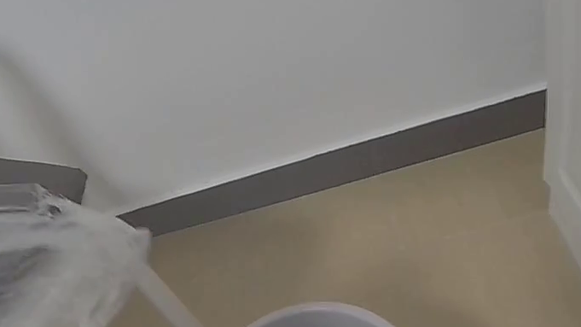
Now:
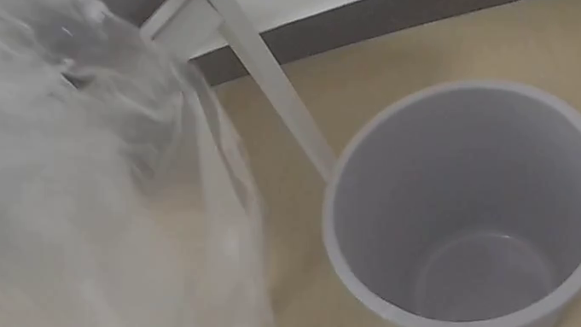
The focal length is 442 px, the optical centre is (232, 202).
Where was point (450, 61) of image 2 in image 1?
[320, 236]
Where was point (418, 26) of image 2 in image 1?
[293, 198]
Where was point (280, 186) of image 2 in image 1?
out of view
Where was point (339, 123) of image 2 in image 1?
[221, 296]
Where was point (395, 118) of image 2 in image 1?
out of view
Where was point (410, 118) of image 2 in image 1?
out of view
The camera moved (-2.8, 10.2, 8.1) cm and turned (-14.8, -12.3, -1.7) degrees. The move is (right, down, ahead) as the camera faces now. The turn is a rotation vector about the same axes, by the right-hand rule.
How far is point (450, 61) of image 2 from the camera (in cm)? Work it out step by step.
Same point in image 1: (320, 236)
Lens distortion: too large to triangulate
Depth by eye ≈ 69.1 cm
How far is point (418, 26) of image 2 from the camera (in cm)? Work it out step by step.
Same point in image 1: (293, 198)
Lens distortion: too large to triangulate
Depth by eye ≈ 77.2 cm
